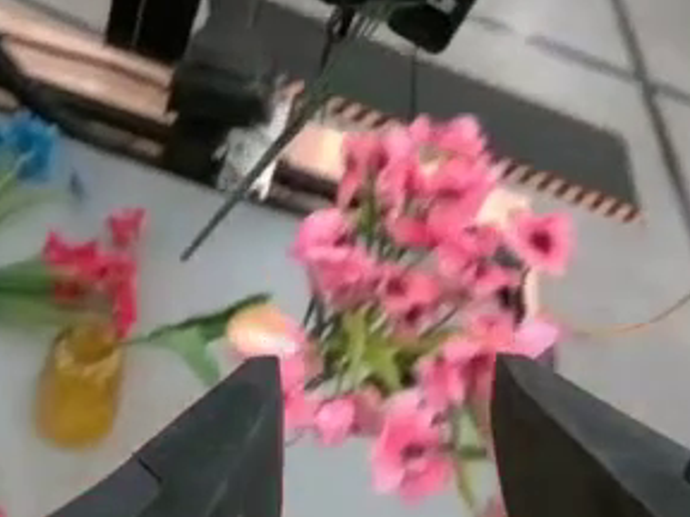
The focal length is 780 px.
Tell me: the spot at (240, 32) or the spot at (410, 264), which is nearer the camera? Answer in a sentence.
The spot at (410, 264) is the nearer one.
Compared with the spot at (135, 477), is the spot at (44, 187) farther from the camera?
Yes
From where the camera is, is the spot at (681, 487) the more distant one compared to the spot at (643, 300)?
No
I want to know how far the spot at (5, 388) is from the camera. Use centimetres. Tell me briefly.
Maybe 58.6 centimetres.
